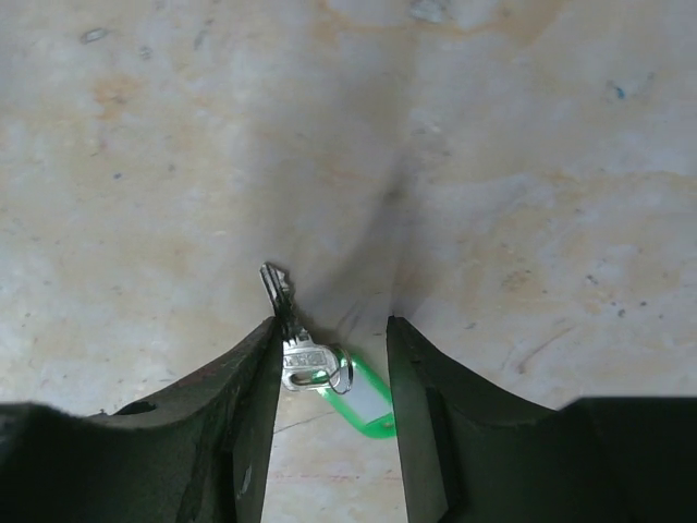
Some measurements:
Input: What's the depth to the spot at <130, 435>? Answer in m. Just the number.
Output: 0.043
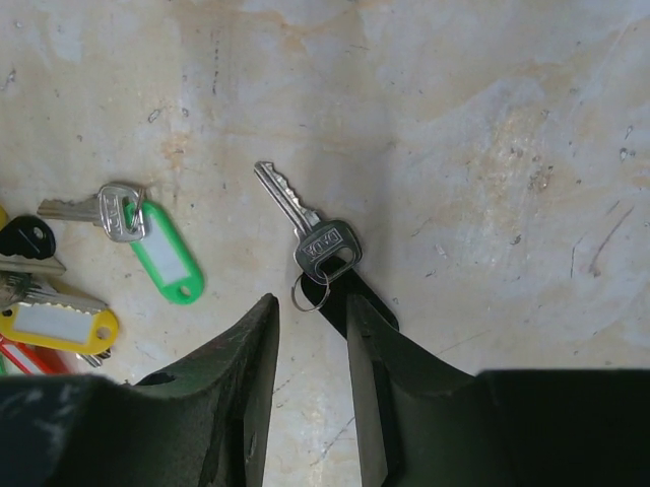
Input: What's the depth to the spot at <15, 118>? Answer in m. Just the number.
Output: 0.160
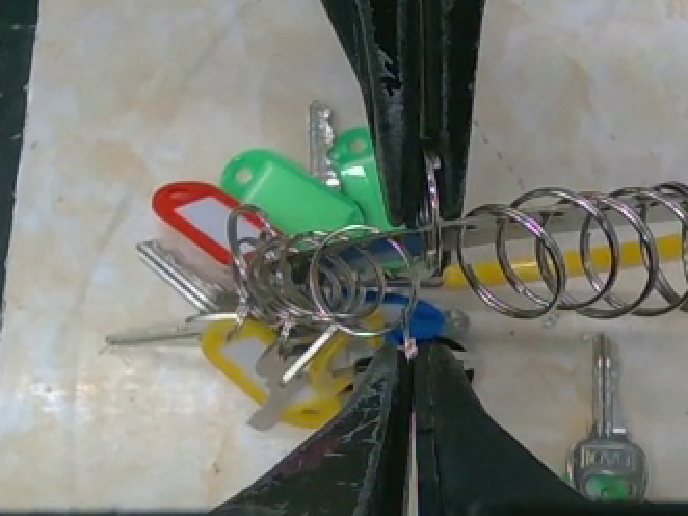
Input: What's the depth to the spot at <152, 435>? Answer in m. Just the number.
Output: 0.242
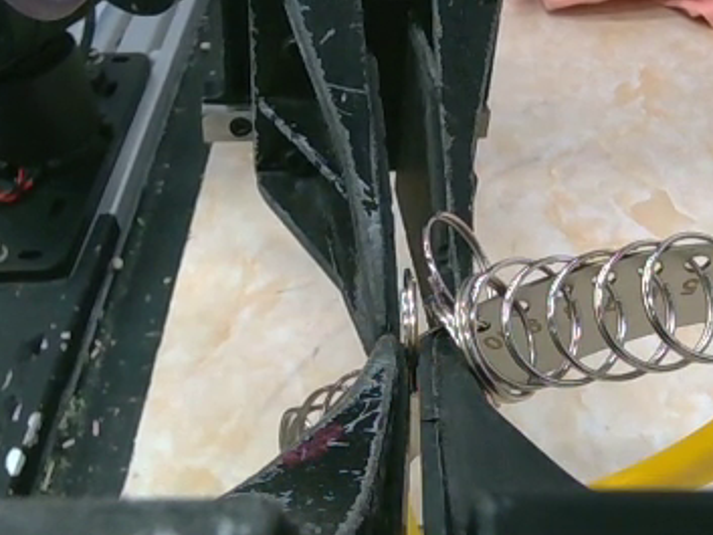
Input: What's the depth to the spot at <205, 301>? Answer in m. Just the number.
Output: 0.382
